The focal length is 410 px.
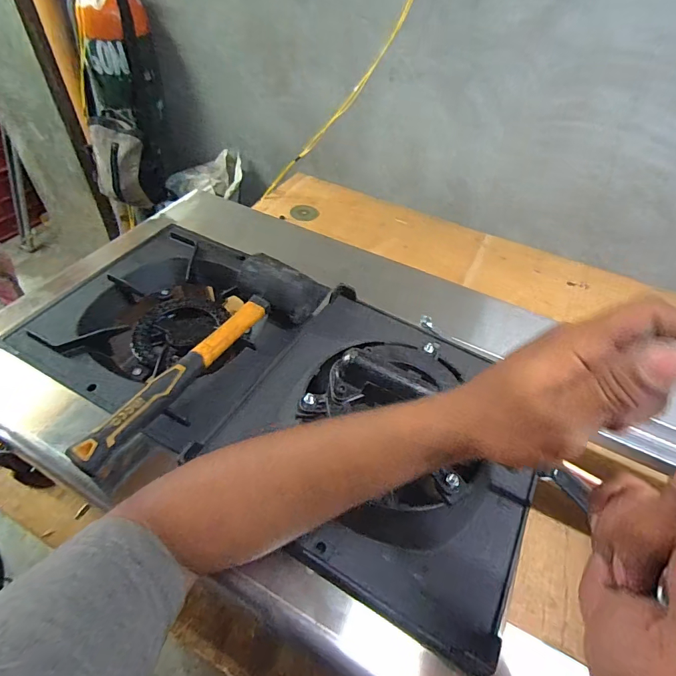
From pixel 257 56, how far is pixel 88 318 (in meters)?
1.078

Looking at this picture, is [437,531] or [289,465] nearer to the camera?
[289,465]

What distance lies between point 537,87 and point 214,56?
946mm

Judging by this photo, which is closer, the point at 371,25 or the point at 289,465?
the point at 289,465

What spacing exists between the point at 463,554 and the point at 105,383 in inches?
16.40

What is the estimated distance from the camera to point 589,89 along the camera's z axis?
0.897m

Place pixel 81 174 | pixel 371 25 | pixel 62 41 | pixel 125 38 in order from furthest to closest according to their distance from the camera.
pixel 81 174 → pixel 62 41 → pixel 125 38 → pixel 371 25

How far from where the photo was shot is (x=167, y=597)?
25.9 centimetres

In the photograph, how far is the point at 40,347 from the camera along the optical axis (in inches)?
19.03

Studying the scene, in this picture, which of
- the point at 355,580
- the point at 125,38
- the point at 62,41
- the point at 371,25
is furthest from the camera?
the point at 62,41

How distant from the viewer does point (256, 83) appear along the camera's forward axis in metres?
1.265

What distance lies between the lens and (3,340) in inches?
19.12

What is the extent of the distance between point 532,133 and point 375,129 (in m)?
0.416

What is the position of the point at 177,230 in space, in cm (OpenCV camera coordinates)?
(-25.1, -16.8, 63.5)

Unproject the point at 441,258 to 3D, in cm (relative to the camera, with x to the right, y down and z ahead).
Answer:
(28.6, -22.0, 112.3)

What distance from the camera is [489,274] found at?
43.68 inches

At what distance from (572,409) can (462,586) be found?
0.222 meters

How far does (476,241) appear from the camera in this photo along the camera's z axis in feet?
3.982

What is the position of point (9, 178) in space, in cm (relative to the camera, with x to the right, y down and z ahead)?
(-137.3, -66.6, 170.4)

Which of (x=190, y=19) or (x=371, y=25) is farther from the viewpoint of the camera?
(x=190, y=19)

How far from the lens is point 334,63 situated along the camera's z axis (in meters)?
1.099

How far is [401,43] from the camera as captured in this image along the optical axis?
99.8 centimetres

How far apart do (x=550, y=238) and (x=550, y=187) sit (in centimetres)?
15.5
